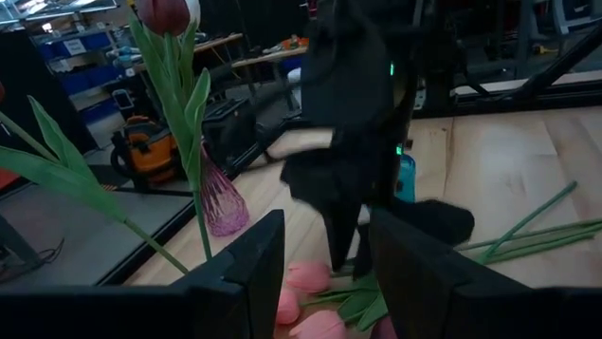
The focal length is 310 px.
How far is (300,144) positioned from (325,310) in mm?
434

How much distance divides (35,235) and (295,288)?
128.12 inches

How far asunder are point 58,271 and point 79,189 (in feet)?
8.085

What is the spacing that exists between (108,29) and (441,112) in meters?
5.309

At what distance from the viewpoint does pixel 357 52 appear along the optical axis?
0.185 meters

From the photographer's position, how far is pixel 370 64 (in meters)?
0.183

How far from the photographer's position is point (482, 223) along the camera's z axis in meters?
0.348

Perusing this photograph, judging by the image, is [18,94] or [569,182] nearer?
[569,182]

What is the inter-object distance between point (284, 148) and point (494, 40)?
3.160m

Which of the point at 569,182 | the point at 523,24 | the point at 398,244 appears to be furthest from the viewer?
the point at 523,24

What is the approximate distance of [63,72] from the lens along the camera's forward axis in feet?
13.051

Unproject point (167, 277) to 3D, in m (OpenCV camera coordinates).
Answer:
(-0.180, 0.146, 0.412)

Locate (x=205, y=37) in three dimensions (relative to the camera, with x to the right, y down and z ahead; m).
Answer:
(-1.322, -1.821, 4.251)

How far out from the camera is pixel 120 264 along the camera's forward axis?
44.0cm

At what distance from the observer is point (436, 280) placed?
63 mm

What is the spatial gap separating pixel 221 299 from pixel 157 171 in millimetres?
2989

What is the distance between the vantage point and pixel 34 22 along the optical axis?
4026mm

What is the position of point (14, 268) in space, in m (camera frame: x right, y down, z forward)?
(-2.093, 0.721, 2.235)

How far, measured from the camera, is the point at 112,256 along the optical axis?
204.0 cm

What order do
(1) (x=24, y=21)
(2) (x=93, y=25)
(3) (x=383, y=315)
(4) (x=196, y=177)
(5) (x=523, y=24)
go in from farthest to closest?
1. (2) (x=93, y=25)
2. (1) (x=24, y=21)
3. (5) (x=523, y=24)
4. (3) (x=383, y=315)
5. (4) (x=196, y=177)

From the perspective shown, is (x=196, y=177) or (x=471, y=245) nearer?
(x=196, y=177)

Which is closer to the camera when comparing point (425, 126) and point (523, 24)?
point (425, 126)

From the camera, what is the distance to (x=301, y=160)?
0.824 ft
